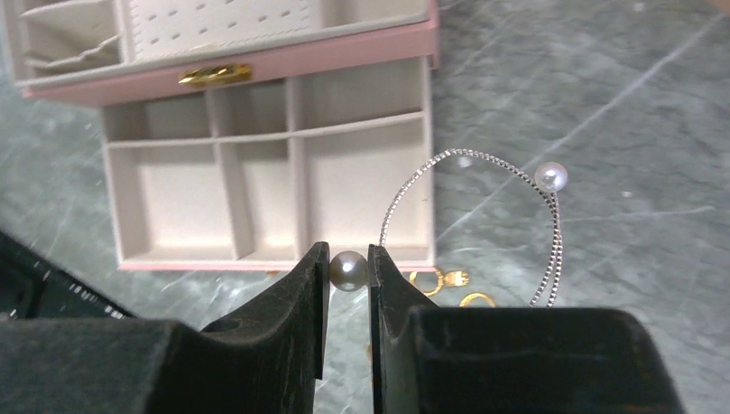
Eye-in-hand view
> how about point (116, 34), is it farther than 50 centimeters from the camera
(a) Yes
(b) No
(b)
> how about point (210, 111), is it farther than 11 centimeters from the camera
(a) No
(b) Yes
(b)
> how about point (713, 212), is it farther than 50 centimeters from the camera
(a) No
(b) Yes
(a)
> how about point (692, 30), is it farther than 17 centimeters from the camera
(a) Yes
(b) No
(a)
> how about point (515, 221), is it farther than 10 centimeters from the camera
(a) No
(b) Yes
(b)
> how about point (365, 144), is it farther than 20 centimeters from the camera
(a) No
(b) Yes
(b)
